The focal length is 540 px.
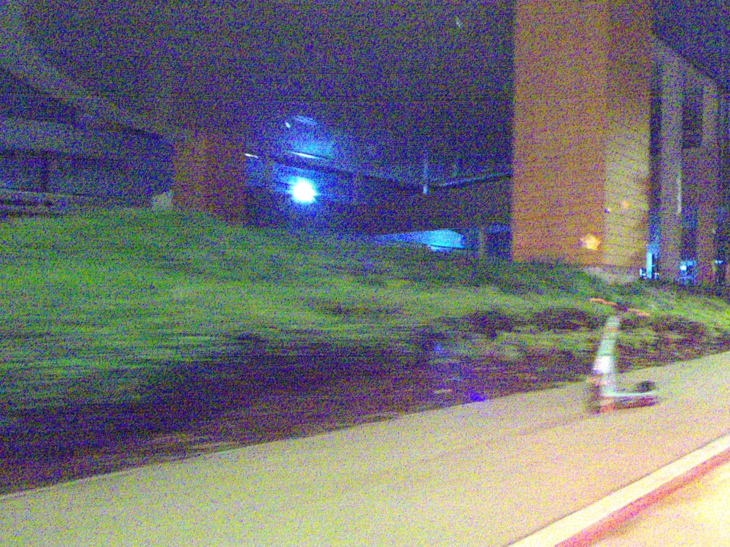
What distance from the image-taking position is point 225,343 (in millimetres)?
5017

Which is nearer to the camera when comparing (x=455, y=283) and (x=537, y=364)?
(x=537, y=364)

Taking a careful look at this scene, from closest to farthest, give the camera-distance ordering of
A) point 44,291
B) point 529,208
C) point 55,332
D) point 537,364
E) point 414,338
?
point 55,332
point 44,291
point 414,338
point 537,364
point 529,208

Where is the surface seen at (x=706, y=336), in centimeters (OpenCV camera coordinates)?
(798, 141, 1254)

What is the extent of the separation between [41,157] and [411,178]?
3098 centimetres

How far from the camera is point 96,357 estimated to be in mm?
3979

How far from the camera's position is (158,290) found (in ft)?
17.8

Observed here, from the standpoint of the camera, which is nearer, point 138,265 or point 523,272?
point 138,265

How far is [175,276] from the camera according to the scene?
235 inches

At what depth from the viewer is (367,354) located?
22.2 feet

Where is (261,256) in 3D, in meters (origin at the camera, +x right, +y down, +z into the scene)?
(-1.68, -0.27, 8.91)

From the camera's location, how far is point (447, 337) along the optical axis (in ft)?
25.8

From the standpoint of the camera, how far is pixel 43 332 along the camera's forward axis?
403cm

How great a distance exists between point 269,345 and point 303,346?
19.5 inches

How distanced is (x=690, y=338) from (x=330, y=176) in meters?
49.9

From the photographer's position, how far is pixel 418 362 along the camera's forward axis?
7145mm

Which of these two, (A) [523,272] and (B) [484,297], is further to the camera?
(A) [523,272]

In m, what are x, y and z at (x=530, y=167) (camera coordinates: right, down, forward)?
(5.45, -3.36, 17.84)

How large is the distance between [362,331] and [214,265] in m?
2.68

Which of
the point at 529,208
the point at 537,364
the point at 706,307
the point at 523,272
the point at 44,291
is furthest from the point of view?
the point at 529,208

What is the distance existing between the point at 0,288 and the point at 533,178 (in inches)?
636

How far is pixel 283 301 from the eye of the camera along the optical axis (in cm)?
678

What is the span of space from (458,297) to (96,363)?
20.8 feet
